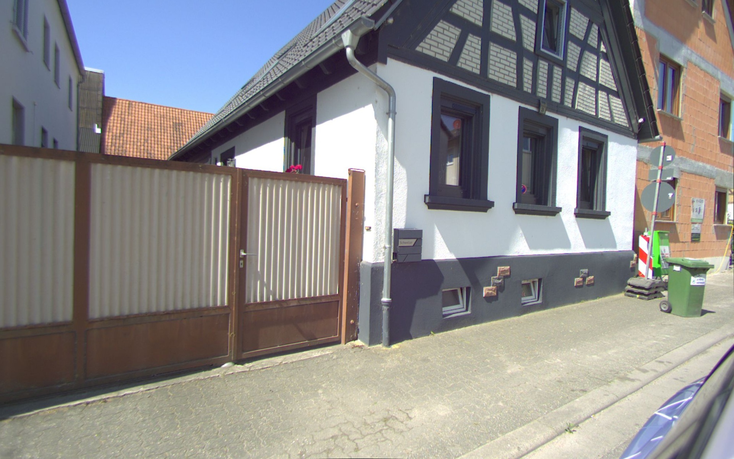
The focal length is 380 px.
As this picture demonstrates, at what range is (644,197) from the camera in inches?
307

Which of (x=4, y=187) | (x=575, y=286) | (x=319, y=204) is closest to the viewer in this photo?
(x=4, y=187)

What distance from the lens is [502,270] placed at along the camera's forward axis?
5529 millimetres

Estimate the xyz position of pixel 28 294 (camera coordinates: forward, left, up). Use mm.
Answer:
(2799, 2464, -491)

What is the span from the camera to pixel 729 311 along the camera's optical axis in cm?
658

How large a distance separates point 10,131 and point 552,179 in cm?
983

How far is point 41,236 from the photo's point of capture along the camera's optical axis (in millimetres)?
2839

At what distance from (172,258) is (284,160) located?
3.29 meters

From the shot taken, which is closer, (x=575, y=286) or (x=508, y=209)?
(x=508, y=209)

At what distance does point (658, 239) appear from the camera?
28.3 feet

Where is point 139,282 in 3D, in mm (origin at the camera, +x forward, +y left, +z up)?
(3210, 1882, -462)

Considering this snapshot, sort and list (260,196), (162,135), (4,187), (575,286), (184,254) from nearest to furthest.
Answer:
(4,187) < (184,254) < (260,196) < (575,286) < (162,135)

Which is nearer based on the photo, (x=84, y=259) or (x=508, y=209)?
(x=84, y=259)

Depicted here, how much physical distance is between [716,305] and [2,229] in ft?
33.7

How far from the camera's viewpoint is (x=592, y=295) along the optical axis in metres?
7.02

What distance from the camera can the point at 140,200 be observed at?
320 centimetres

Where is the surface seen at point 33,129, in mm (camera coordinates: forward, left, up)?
(8274, 7173, 2007)

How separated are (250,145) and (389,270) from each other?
4.82m

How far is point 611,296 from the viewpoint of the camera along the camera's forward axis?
24.0 feet

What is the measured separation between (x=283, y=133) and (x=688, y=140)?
1134 centimetres

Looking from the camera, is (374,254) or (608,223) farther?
(608,223)

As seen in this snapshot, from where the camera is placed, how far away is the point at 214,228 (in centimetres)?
354

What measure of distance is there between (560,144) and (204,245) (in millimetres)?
5785
